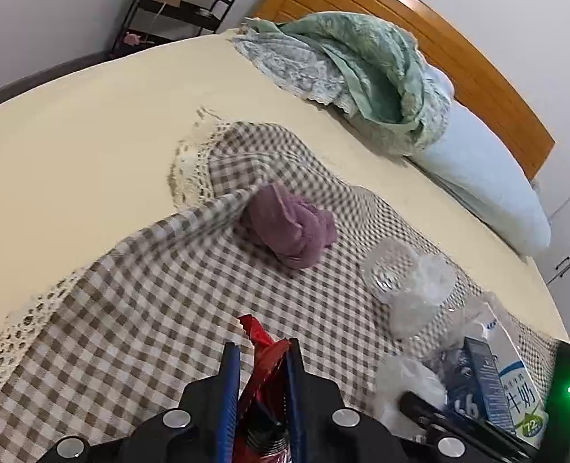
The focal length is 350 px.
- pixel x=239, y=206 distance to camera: 28 centimetres
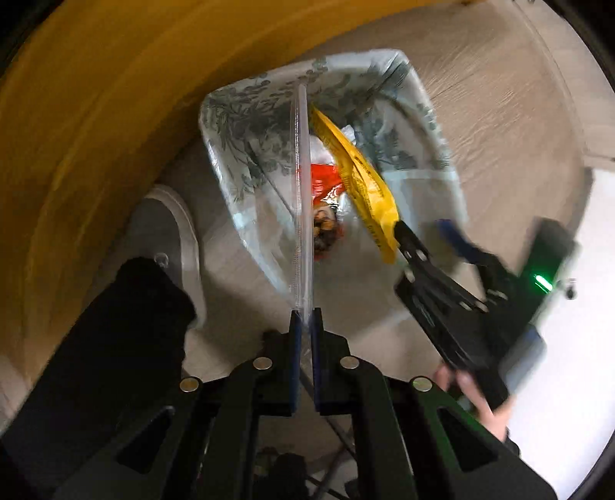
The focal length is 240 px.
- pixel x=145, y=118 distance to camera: 15 centimetres
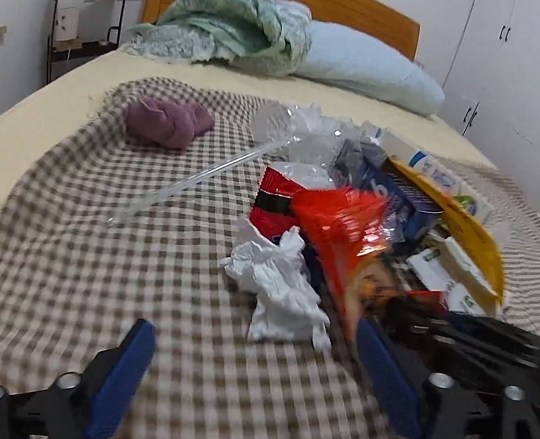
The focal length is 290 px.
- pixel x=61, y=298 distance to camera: 14 centimetres
